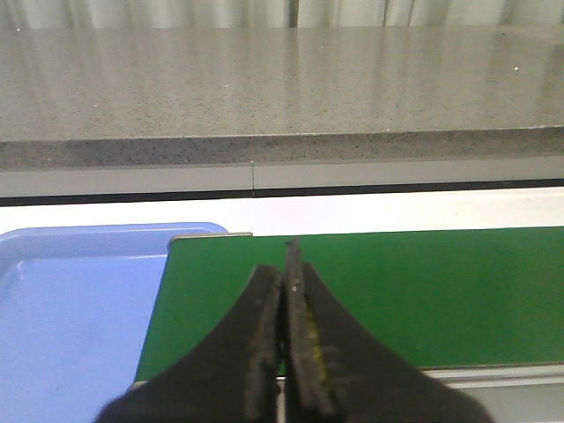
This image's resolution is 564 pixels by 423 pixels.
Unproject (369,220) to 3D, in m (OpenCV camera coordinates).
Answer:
(0.111, 0.037, 0.550)

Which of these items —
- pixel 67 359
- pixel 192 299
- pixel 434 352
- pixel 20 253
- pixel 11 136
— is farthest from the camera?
pixel 11 136

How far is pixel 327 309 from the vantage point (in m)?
0.089

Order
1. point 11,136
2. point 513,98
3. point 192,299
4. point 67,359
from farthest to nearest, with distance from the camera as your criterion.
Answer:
point 513,98, point 11,136, point 67,359, point 192,299

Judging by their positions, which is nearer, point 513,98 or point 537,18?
point 513,98

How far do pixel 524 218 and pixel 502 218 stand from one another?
2.8cm

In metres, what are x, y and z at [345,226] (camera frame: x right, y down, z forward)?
(0.079, 0.043, 0.539)

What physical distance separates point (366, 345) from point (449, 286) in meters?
0.308

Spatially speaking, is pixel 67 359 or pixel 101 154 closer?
pixel 67 359

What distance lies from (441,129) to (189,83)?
405 mm

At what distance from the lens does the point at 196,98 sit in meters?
0.656

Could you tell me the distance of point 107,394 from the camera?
350 millimetres

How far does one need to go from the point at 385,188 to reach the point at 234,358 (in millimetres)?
551

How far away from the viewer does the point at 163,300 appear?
0.345 metres

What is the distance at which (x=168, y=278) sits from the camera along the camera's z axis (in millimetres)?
366

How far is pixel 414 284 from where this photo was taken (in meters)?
0.357

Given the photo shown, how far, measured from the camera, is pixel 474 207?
571 millimetres

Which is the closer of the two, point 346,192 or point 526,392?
point 526,392

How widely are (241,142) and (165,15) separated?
656mm

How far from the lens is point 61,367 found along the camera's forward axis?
370 millimetres

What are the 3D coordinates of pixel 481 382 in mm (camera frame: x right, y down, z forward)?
(136, 130, 299)

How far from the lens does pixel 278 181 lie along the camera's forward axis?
58.8 centimetres

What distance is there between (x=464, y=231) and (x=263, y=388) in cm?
38.8
